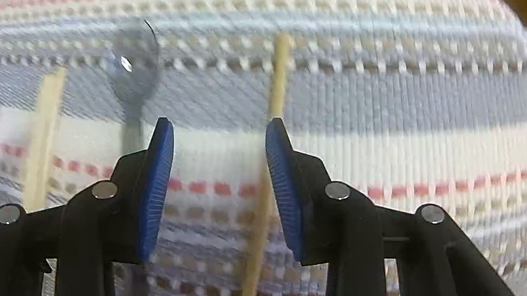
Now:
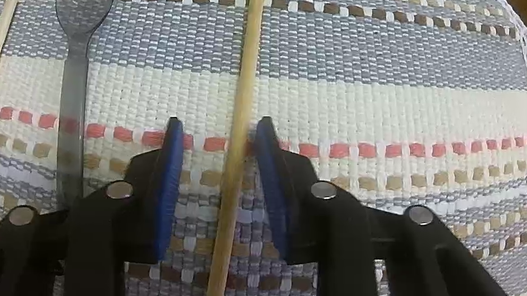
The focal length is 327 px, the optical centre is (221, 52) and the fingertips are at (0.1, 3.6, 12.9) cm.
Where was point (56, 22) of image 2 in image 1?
[110, 89]
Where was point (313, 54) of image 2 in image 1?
[331, 110]
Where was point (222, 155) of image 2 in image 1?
[253, 200]
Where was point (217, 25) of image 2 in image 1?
[248, 88]
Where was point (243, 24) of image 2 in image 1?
[270, 86]
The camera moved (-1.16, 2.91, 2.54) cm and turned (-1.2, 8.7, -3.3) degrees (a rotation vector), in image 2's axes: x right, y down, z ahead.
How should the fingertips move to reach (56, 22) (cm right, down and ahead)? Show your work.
In image 1: (110, 89)
Lens distortion: too large to triangulate
Depth ≈ 15.6 cm
Right of the camera ≈ -8.7 cm
Down from the camera ≈ -1.5 cm
Offset = (right, down, depth) - fingertips = (-8.7, -1.5, 15.6) - (0.1, 3.6, 12.9) = (-8.8, -5.1, 2.7) cm
Would closing now pinch that exact spot? no
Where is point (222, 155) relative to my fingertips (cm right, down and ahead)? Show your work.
In image 1: (253, 200)
Lens distortion: too large to triangulate
Depth ≈ 12.7 cm
Right of the camera ≈ 0.0 cm
Down from the camera ≈ 4.2 cm
Offset = (right, down, depth) - fingertips = (0.0, 4.2, 12.7) - (0.1, 3.6, 12.9) = (-0.1, 0.6, -0.2) cm
Would closing now pinch that exact spot? yes
